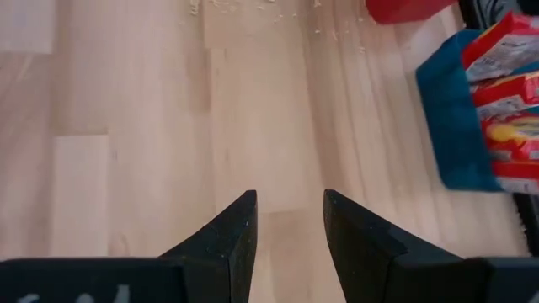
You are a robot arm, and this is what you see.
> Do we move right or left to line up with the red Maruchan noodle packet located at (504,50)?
right
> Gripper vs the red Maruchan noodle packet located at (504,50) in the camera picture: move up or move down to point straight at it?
up
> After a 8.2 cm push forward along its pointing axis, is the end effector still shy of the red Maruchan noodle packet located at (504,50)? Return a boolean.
true
